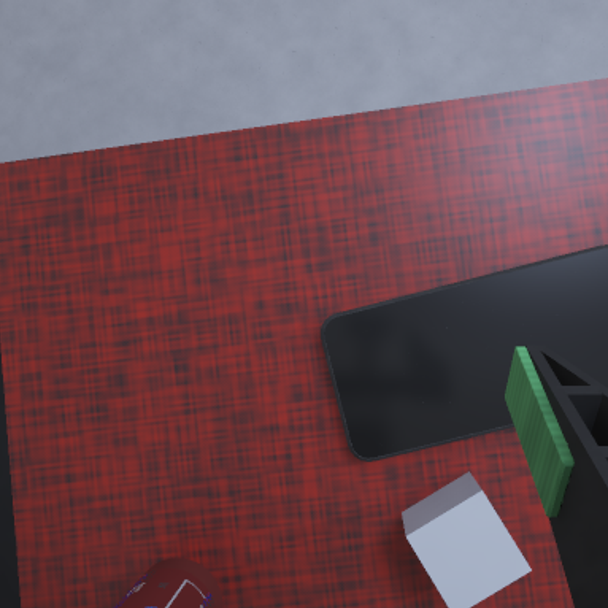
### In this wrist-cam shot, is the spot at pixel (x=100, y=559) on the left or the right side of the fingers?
Left.

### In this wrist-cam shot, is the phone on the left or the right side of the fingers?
Right.

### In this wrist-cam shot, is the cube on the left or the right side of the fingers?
Right.

